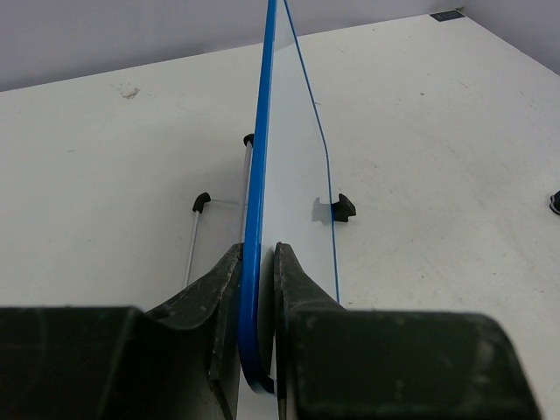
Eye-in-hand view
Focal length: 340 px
Point column 16, row 190 or point column 52, row 126: which one is farther away from the camera?

Point column 52, row 126

How far from point column 16, row 190 is point column 52, row 126 in centimetres?

About 10 cm

What's the camera's distance to point column 347, row 153 in centimetres?

About 47 cm

